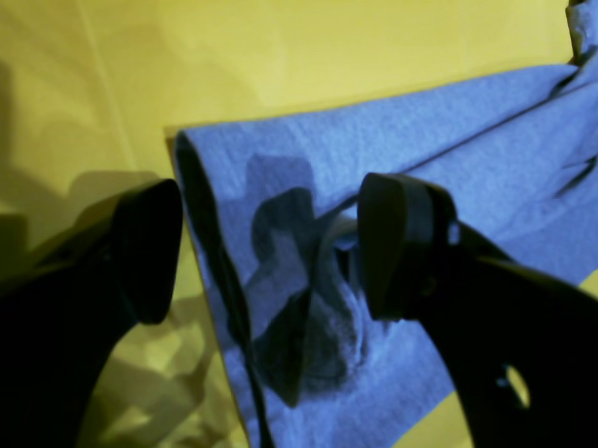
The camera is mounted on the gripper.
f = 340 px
What's the z-distance of the shirt at (433, 143) from the camera, in millimetres? Reply in plain English. Around 193 mm.
What's the camera depth reading for the table at (28, 93), in millimetres? Reply in plain English. Depth: 104 mm.
Quick check: how far is the shirt at (433, 143) from the spot at pixel (349, 386), in millimetres? Reply in plain English. Approximately 137 mm.
How far is the spot at pixel (253, 260) from where the picture was taken, in millimetres? Reply in plain English. Roughly 136 mm.
